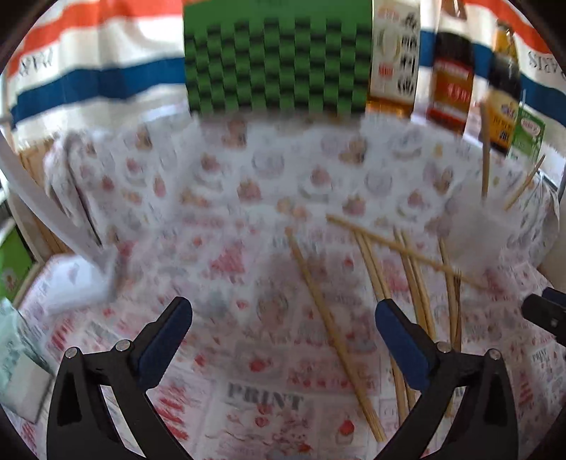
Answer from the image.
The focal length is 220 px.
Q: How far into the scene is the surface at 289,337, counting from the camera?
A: 16.1 centimeters, roughly.
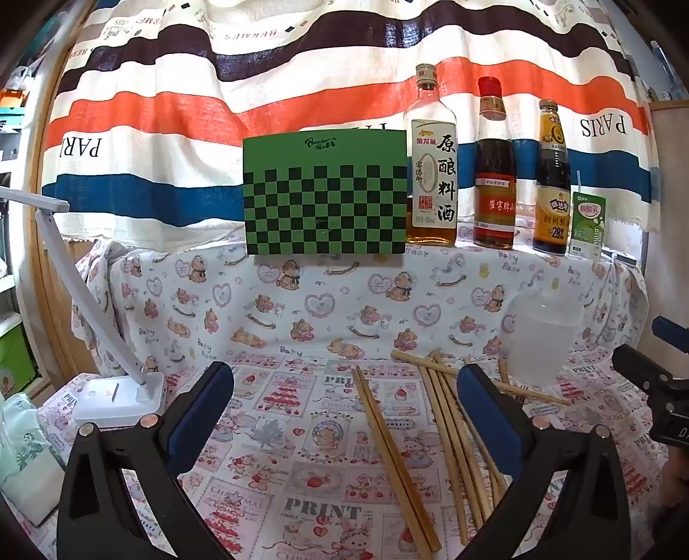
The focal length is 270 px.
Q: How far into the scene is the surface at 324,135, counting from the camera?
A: 23.3 centimeters, roughly.
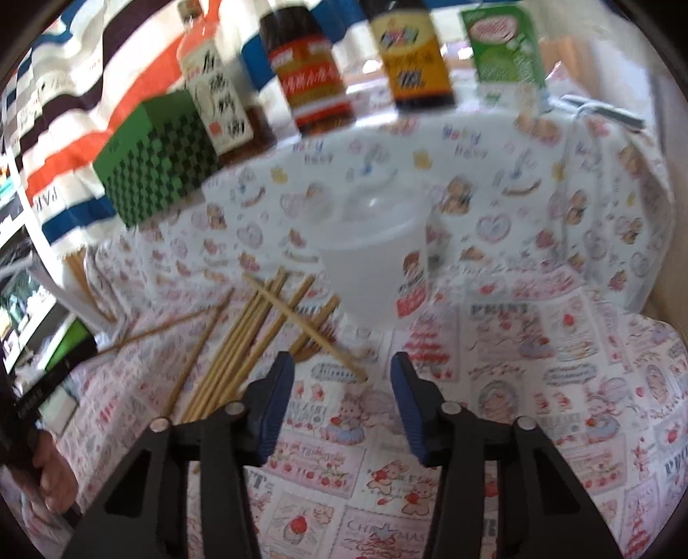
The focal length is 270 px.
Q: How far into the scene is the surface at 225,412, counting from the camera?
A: 7.1 centimeters, roughly.
